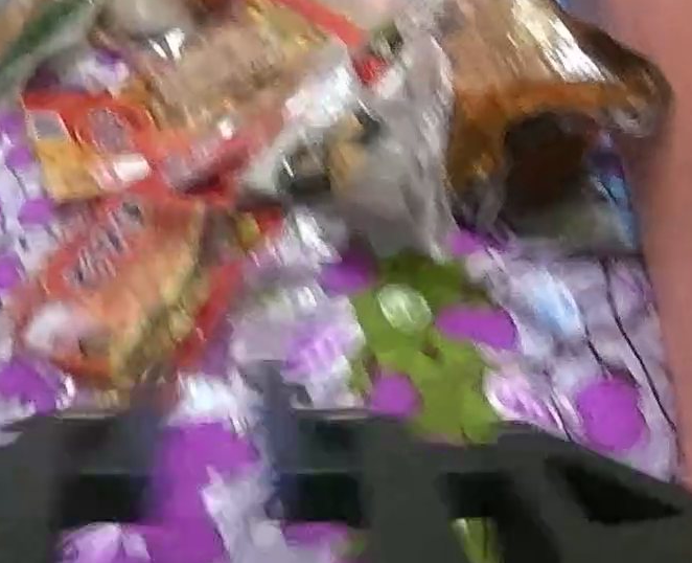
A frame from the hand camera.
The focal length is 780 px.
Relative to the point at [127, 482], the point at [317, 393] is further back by 14cm.
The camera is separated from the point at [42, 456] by 8cm.
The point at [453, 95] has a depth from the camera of 25cm.
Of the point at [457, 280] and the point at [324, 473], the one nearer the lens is the point at [324, 473].
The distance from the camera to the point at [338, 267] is 26cm.
